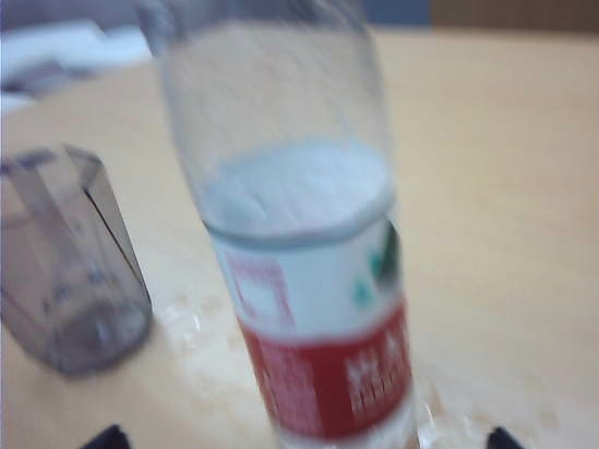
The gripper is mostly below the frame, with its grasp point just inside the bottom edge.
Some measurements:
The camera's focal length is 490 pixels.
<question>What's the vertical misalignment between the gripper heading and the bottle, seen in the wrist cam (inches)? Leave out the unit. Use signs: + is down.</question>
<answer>-2.1</answer>
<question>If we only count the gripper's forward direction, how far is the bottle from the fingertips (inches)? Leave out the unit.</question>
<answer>2.5</answer>
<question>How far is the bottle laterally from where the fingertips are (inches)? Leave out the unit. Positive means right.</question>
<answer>-0.5</answer>
